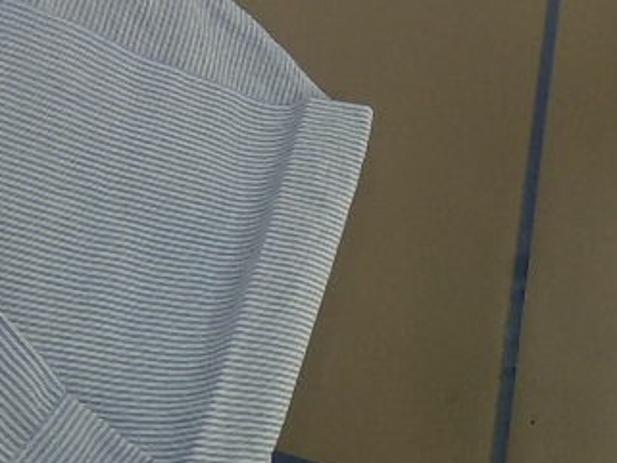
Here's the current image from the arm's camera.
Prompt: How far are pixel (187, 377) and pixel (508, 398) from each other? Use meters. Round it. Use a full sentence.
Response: From pixel (187, 377) to pixel (508, 398) it is 0.18 meters.

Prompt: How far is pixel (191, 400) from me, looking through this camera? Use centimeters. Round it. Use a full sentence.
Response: Pixel (191, 400) is at a depth of 31 centimeters.

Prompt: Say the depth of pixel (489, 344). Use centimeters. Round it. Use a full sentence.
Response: In camera coordinates, pixel (489, 344) has a depth of 43 centimeters.

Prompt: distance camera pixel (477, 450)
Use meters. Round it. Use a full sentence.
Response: The z-distance from the camera to pixel (477, 450) is 0.41 meters.

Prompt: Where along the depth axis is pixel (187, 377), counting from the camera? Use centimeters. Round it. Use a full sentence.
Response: The camera is separated from pixel (187, 377) by 31 centimeters.

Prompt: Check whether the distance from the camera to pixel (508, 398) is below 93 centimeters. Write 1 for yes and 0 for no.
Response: 1

